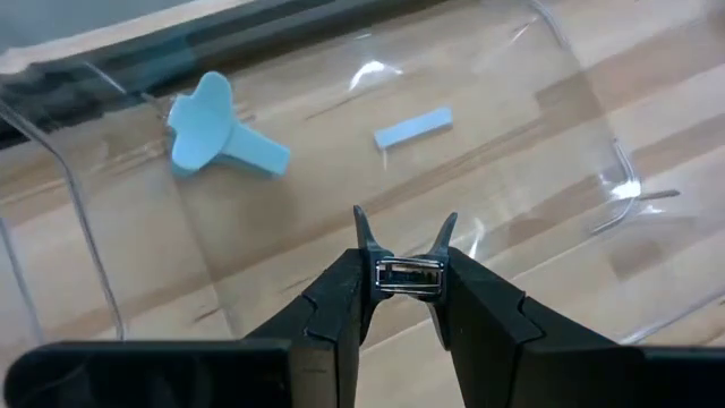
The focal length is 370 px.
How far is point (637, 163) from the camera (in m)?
0.209
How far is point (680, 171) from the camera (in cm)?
21.2
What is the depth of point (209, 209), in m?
0.175
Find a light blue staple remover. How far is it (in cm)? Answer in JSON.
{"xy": [221, 135], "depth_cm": 13.7}
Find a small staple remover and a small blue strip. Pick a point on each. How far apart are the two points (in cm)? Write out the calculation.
Small staple remover: pixel (409, 275), depth ~ 9.3 cm
Small blue strip: pixel (414, 128), depth ~ 19.5 cm
Gap in the image plane ~ 6.1 cm
Depth gap = 19.5 - 9.3 = 10.2 cm
Straight-line distance = sqrt(gap in the image plane**2 + depth gap**2) = sqrt(6.1**2 + 10.2**2) = 11.9 cm
